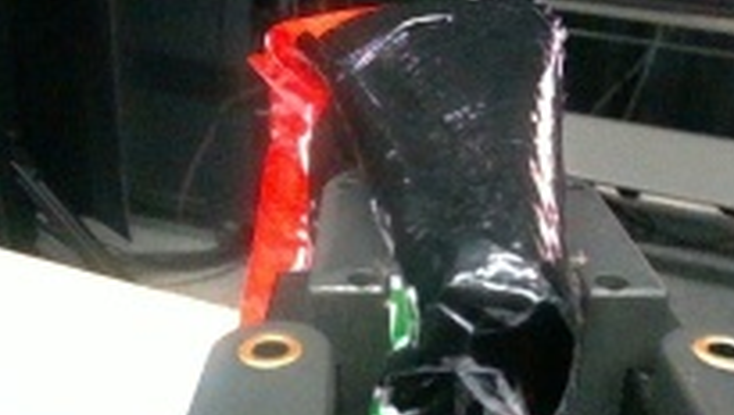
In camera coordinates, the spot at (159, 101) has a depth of 1.78 meters.
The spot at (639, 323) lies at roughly 0.08 meters from the camera.
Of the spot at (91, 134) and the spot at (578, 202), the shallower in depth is the spot at (578, 202).
